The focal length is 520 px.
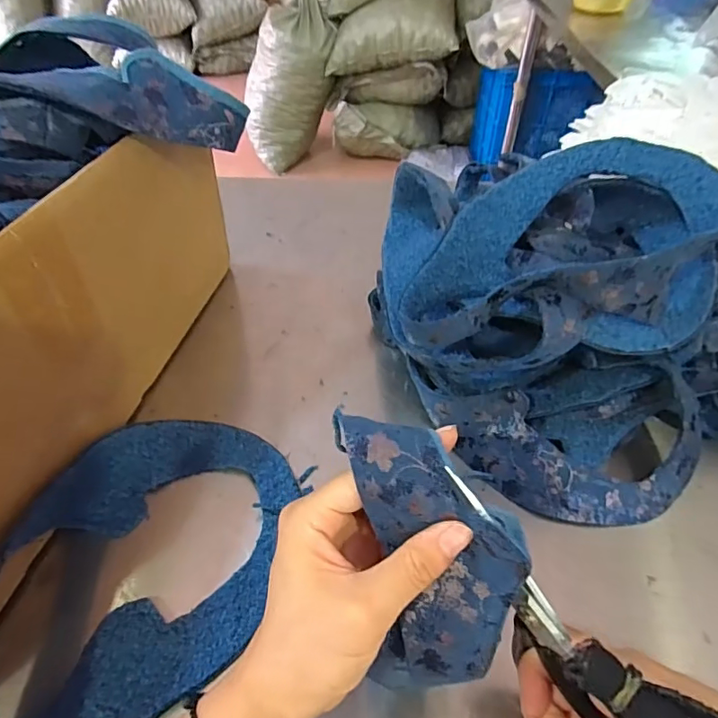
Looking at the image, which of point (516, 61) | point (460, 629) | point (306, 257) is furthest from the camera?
point (516, 61)

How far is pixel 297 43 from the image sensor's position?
2476mm

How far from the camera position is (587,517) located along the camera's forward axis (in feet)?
1.259

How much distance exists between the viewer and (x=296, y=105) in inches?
105.34

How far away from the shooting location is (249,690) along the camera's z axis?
209mm

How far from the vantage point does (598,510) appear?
0.383 metres

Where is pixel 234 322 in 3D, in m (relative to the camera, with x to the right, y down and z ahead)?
(-0.136, -0.039, 0.552)

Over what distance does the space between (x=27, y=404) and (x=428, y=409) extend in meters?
0.297

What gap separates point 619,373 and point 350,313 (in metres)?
0.261

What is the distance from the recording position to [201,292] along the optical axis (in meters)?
0.547

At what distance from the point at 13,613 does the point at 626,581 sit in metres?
0.415

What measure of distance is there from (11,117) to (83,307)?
0.430 feet

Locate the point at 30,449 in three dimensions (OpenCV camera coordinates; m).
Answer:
(-0.213, 0.059, 0.318)

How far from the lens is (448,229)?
0.423m

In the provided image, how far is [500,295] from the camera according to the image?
0.359 m

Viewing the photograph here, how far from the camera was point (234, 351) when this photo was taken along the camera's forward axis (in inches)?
20.25

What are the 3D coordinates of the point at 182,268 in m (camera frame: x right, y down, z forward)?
(-0.172, -0.088, 0.493)

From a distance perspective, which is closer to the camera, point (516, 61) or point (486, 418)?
point (486, 418)

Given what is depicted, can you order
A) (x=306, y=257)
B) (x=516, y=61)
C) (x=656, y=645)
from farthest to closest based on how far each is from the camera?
(x=516, y=61)
(x=306, y=257)
(x=656, y=645)

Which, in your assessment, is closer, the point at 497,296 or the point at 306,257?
the point at 497,296

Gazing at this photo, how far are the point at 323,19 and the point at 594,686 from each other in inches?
114.31

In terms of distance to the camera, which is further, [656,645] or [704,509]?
[704,509]

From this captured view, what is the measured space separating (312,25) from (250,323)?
2.486 meters
